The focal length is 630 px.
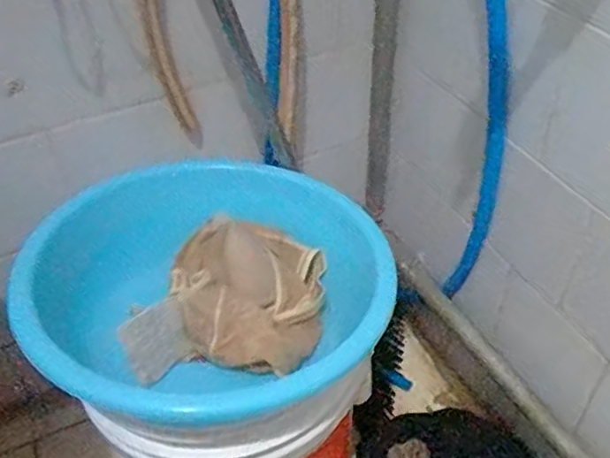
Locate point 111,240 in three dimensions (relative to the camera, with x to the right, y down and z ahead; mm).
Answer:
(-201, 11, 658)

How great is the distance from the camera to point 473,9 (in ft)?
2.284

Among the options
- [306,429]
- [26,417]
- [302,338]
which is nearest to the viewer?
[306,429]

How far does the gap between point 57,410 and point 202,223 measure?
0.403 m

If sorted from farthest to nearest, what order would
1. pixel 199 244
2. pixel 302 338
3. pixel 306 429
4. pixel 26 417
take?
pixel 26 417 > pixel 199 244 > pixel 302 338 > pixel 306 429

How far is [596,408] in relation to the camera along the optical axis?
668 millimetres

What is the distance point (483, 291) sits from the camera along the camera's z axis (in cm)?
80.7

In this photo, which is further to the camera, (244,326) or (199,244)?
(199,244)

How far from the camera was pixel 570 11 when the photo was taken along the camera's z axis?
535 mm

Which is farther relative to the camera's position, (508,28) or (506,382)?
(506,382)

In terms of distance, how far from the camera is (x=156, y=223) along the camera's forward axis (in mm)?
693

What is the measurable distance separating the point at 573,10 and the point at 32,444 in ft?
2.818

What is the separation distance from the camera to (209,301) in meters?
0.631

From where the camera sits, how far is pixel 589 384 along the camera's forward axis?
2.209 feet

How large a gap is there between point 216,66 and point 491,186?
353mm

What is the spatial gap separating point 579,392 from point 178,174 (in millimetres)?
499

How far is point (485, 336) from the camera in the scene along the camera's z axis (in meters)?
0.806

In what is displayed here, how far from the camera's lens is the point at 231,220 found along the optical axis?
730 mm

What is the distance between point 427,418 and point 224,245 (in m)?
0.397

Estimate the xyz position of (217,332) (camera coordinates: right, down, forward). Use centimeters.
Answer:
(-8.3, 9.9, 60.4)

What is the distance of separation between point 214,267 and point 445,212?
346 millimetres

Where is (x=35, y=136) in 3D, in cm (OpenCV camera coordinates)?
(-30.1, -10.3, 70.8)

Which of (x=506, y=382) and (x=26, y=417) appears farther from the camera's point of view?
(x=26, y=417)
